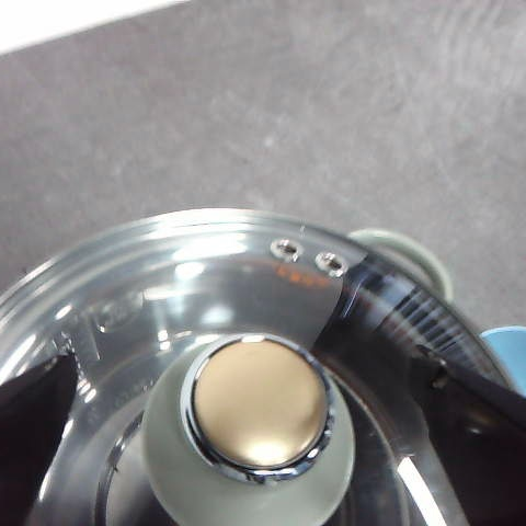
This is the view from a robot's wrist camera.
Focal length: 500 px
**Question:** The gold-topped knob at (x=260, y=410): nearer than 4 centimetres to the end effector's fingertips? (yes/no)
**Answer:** yes

